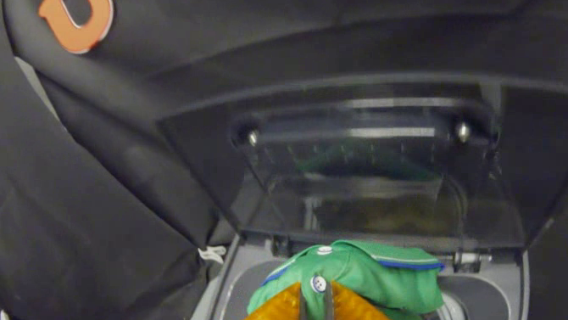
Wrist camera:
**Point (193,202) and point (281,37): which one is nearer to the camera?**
It looks like point (281,37) is nearer.

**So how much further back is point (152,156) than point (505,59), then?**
Something like 44.2 cm.

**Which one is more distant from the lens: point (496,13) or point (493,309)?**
Looks like point (496,13).

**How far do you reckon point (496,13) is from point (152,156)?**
It comes to 93.8 cm.

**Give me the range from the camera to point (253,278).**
30.1 cm.

